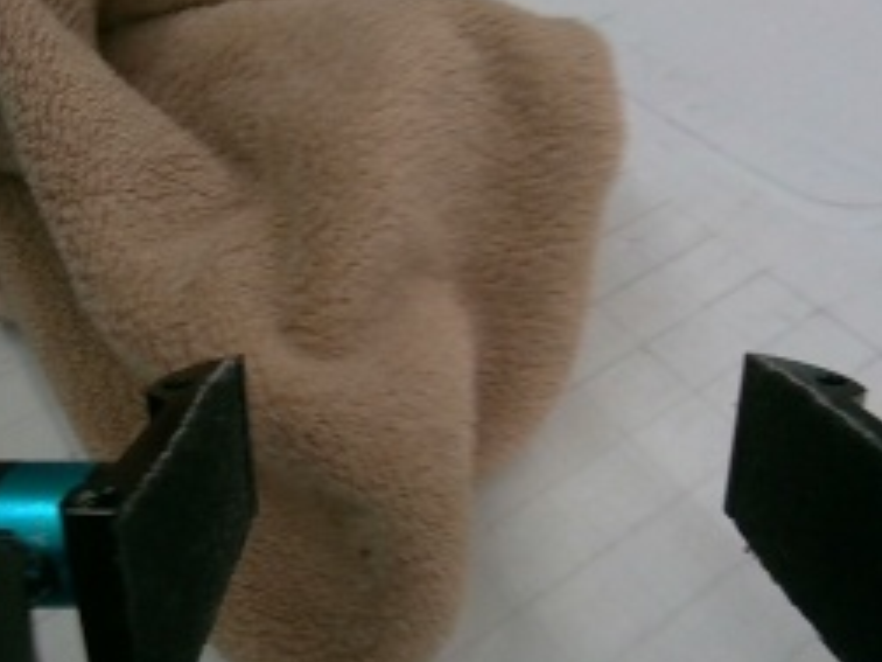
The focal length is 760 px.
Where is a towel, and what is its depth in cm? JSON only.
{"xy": [281, 148], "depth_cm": 15.4}
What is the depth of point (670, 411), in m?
0.191
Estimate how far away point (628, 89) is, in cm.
27.9
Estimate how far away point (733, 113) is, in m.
0.265
